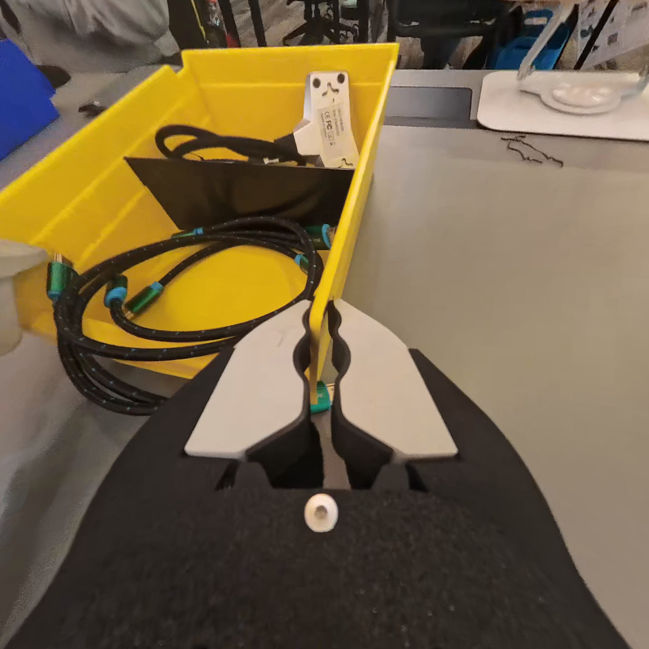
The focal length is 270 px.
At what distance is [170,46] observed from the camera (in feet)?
2.670

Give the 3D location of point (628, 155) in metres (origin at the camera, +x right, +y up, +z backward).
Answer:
(0.323, 0.179, -0.289)

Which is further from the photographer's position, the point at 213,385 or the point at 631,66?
the point at 631,66

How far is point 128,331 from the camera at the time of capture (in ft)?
0.549

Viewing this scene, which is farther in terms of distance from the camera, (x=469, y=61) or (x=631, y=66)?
(x=631, y=66)

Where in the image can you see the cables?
(75, 351)

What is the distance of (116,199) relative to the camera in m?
0.222

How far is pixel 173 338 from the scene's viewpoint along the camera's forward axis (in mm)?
153

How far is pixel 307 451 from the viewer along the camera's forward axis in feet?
0.566

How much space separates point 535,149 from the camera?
1.016 ft

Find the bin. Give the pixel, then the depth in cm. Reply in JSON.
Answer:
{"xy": [281, 59], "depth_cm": 25.2}

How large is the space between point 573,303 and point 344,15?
147.62 inches

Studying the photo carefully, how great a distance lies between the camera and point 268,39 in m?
2.685

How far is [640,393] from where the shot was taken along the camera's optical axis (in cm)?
17.3

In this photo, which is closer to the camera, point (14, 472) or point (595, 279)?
point (14, 472)

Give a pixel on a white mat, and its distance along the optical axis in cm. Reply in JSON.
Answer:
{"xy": [512, 110], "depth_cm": 34.7}

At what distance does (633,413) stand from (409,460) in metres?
0.202

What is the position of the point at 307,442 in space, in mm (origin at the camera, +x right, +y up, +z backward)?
(-5, -33, -75)

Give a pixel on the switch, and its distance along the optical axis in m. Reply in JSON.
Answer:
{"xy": [326, 112], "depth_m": 0.243}

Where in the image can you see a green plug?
(321,397)

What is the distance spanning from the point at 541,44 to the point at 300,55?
272mm

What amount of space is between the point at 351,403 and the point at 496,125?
0.423 meters
